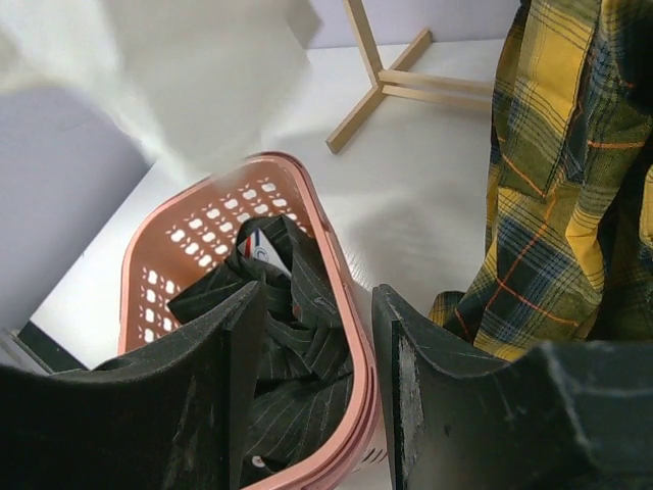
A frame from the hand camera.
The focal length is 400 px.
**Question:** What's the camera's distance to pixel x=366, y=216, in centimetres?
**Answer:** Approx. 52.0cm.

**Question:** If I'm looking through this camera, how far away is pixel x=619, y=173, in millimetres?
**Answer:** Approx. 178mm.

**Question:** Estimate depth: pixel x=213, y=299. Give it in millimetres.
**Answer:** Approx. 381mm.

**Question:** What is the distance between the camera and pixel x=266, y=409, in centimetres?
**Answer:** Approx. 29.6cm.

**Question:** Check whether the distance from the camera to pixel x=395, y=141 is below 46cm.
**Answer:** No.

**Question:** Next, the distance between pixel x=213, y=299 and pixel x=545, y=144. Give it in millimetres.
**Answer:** Approx. 301mm.

